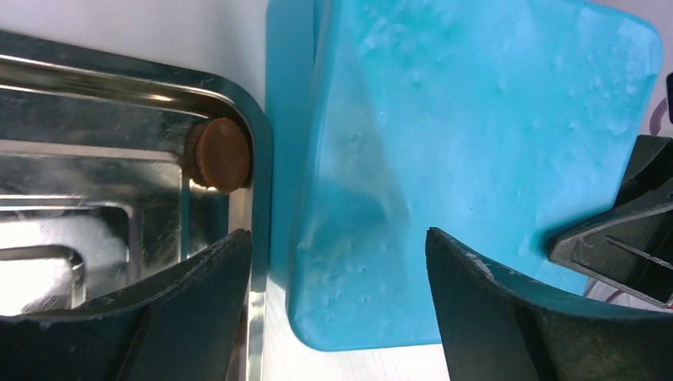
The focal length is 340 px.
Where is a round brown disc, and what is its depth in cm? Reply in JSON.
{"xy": [223, 150], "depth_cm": 17.2}
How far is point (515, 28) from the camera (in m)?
0.158
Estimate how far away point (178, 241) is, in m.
0.176
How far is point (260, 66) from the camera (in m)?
0.194
